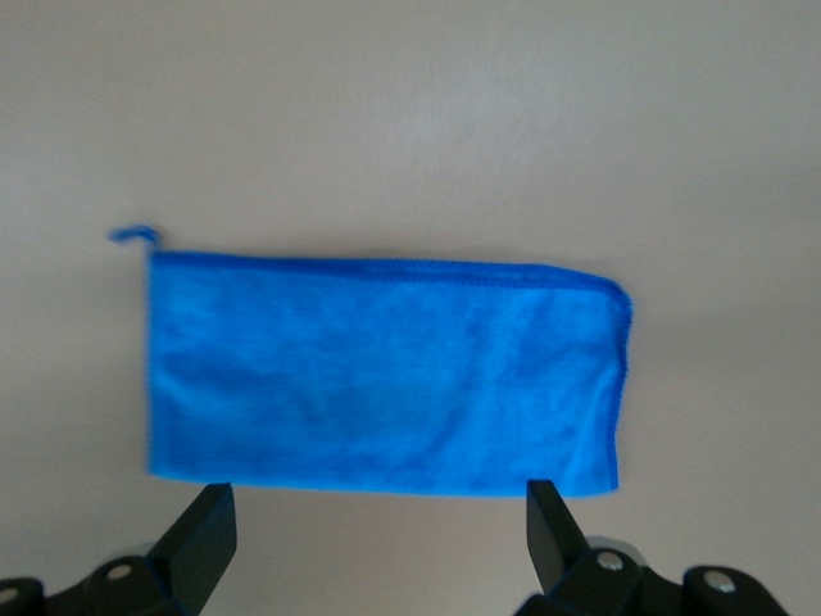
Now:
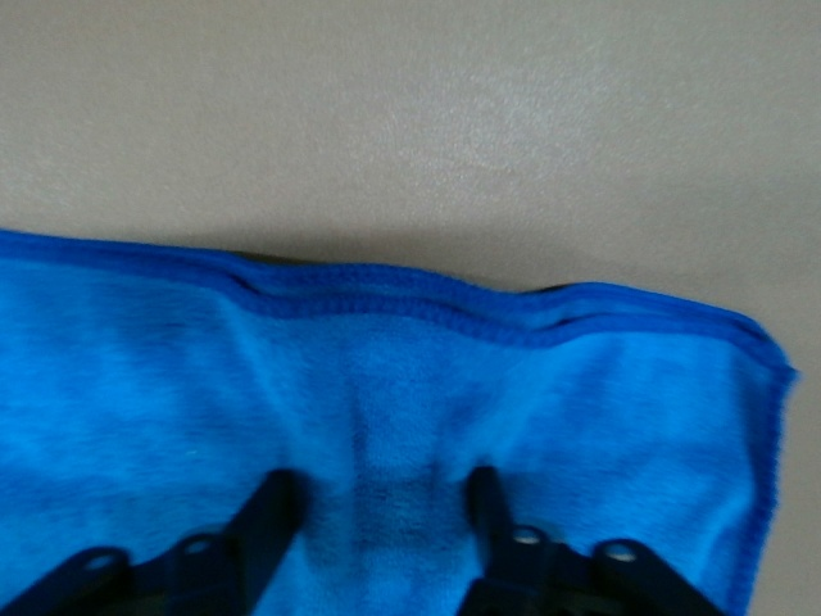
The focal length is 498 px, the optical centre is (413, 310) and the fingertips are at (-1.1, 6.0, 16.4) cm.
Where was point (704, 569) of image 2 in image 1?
[597, 406]
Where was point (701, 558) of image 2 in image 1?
[595, 400]
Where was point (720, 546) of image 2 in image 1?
[604, 393]
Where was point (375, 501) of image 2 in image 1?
[429, 374]
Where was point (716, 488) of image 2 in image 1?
[601, 364]
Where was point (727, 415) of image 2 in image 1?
[606, 329]
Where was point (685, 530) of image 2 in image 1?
[587, 385]
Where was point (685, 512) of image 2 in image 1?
[587, 376]
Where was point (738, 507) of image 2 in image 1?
[612, 373]
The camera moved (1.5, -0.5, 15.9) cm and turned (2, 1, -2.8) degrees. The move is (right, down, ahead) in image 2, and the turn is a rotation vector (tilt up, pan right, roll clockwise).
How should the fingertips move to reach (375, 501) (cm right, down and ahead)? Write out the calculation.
In image 1: (429, 374)
Lens distortion: small
Without the rotation = (429, 374) rotated by (-2, -1, 2.8) degrees = (417, 392)
Disparity in y = 392 - 501 = -109 px
Pixels from centre = 392 - 310 = 82 px
Depth = (focal length · move down - pixels from centre · move ahead) / disparity = (498 · (-0.5) - 82 · 15.9) / (-109) = (-249 - 1303.8) / (-109) = -1552.8 / (-109) = 14.2 cm
Right of the camera = (x - centre x) · depth / focal length = (375 - 413) · 14.2 / 498 = -1.1 cm
Down from the camera = (y - centre y) · depth / focal length = (501 - 310) · 14.2 / 498 = 5.4 cm
Offset = (right, down, depth) - fingertips = (-1.1, 5.4, 14.2) - (-1.1, 6.0, 16.4) = (0.0, -0.6, -2.2) cm
Would the fingertips close on that exact spot? yes
